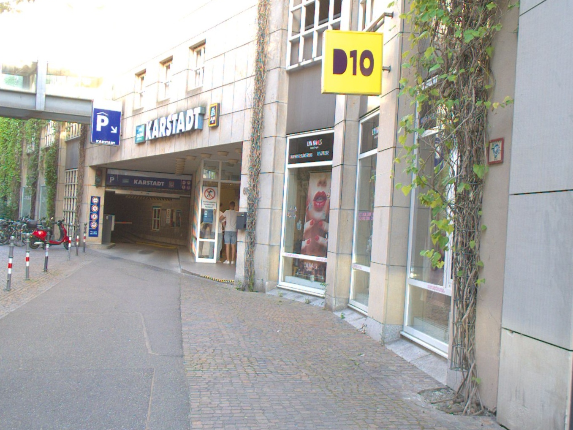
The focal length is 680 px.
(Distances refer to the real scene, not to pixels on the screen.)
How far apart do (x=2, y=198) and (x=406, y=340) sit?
42796 mm

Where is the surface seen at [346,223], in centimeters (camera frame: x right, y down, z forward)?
(106, 15, 1205)

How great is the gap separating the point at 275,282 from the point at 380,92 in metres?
6.35

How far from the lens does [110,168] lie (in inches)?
1112

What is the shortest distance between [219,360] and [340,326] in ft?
10.7

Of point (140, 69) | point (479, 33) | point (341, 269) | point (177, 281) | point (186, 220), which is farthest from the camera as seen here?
point (186, 220)

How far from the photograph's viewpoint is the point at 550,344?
4.85 metres

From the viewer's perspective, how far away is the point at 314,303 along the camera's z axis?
13.1m

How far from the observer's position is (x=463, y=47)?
626 cm

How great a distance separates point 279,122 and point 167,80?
25.6 ft

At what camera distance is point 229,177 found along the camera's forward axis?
21442 millimetres

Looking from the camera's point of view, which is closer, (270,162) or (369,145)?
(369,145)

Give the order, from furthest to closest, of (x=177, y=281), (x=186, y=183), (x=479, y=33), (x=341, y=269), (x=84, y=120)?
(x=186, y=183) → (x=84, y=120) → (x=177, y=281) → (x=341, y=269) → (x=479, y=33)

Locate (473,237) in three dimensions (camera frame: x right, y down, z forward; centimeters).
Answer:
(168, 19, 620)

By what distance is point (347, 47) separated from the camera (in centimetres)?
934

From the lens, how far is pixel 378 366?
7568mm

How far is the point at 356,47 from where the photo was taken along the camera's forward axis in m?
9.36

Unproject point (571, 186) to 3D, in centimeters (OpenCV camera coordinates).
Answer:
(193, -18, 469)

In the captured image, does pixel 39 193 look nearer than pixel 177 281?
No

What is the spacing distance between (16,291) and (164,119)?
315 inches

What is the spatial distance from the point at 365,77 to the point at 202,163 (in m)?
12.5

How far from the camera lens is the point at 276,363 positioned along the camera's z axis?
7.49 m

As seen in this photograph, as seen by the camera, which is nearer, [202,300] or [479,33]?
[479,33]
